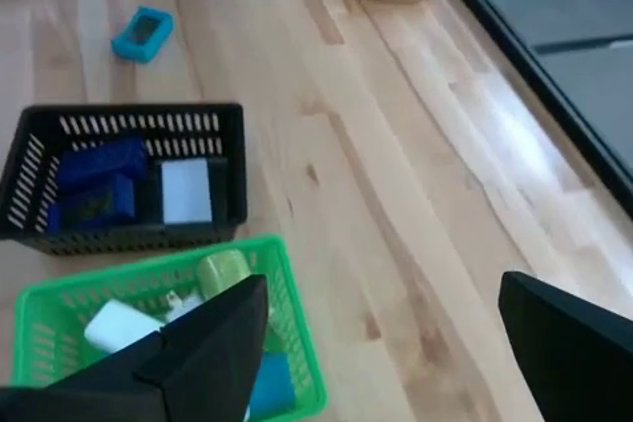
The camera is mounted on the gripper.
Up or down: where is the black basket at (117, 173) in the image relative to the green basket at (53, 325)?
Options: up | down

up

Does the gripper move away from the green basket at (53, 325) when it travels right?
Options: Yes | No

Yes

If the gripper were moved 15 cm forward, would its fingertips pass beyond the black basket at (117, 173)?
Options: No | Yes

No

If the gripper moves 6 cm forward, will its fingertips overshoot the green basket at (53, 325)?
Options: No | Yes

No

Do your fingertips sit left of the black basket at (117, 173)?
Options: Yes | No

No

